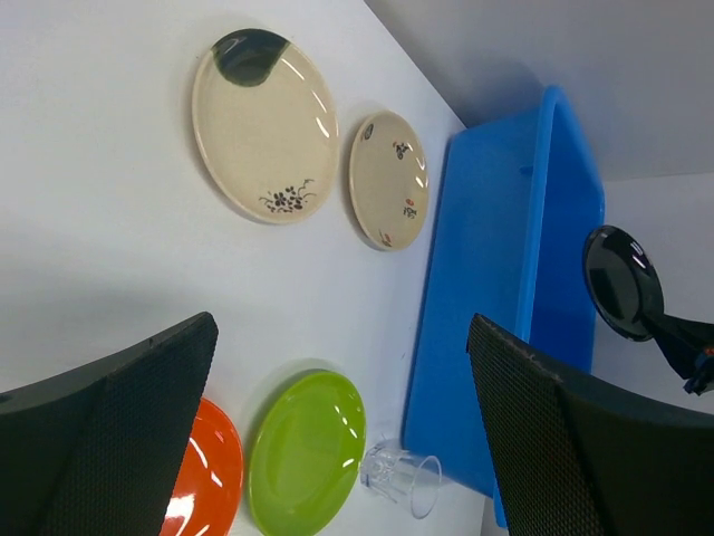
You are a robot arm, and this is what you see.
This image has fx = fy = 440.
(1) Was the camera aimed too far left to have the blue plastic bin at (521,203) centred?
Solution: Yes
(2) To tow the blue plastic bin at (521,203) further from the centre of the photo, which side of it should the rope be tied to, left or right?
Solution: Right
